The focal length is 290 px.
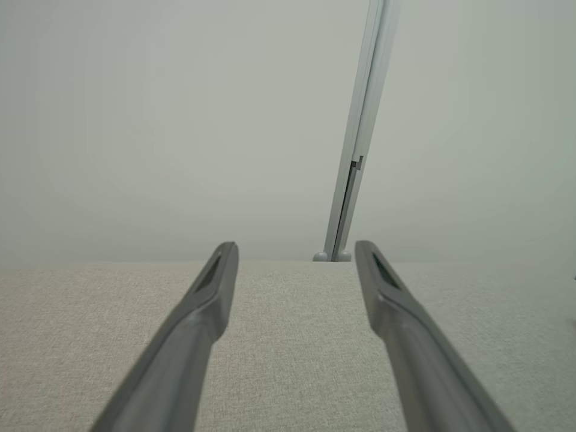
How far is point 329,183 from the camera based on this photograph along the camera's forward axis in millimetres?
715

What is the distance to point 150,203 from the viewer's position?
0.64m

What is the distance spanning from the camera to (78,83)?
536 millimetres

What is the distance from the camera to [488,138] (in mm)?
746

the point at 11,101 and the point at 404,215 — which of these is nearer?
the point at 11,101

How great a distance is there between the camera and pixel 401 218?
2.608ft

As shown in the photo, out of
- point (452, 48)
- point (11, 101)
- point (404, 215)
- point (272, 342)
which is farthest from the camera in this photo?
point (404, 215)

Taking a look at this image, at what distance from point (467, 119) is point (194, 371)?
852 millimetres

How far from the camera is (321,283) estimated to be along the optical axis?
1.359ft

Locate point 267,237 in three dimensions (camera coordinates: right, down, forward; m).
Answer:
(-0.050, 0.052, 0.728)

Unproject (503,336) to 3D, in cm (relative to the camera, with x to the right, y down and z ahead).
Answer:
(25.8, 14.4, 32.8)

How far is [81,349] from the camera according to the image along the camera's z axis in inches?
10.50

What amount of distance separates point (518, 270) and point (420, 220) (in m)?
0.29

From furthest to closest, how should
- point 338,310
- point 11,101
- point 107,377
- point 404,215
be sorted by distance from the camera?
point 404,215
point 11,101
point 338,310
point 107,377

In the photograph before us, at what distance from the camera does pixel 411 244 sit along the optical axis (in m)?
0.83

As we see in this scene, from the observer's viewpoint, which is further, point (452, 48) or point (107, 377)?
point (452, 48)

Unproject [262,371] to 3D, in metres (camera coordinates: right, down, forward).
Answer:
(-0.023, 0.139, 0.259)

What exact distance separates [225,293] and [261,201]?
2.006 ft

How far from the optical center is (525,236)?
880 mm

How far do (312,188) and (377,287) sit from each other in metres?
0.64

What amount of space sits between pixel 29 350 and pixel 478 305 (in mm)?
513

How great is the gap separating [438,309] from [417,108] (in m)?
0.51

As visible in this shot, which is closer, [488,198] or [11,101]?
[11,101]
